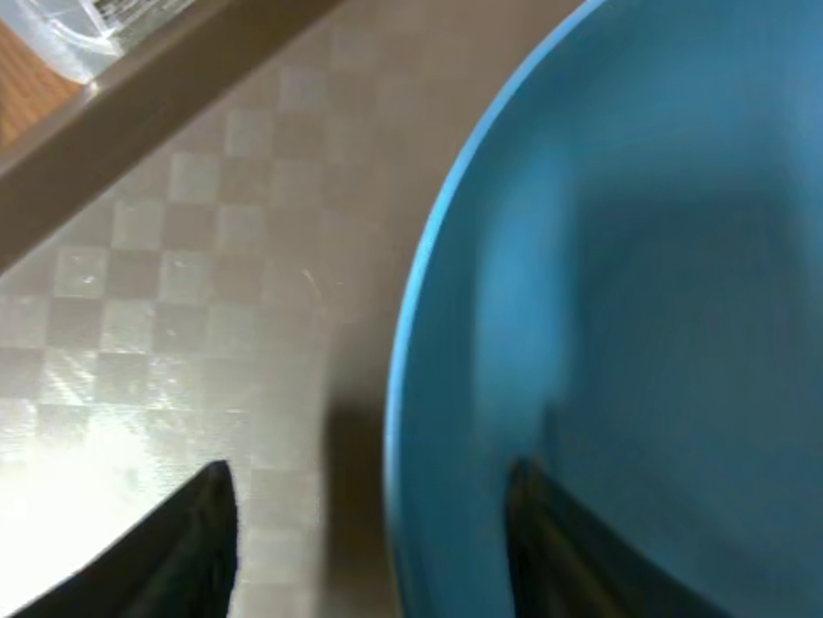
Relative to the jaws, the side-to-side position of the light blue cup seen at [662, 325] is 7.1 centimetres right.
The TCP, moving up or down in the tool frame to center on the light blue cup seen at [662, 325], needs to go 1.0 centimetres up.
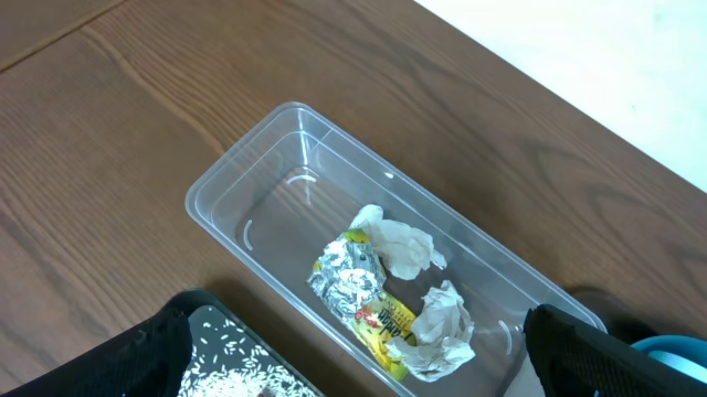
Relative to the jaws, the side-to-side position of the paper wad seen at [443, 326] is 7.8 centimetres right.
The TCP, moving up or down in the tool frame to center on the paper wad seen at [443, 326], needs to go 16.9 centimetres down.
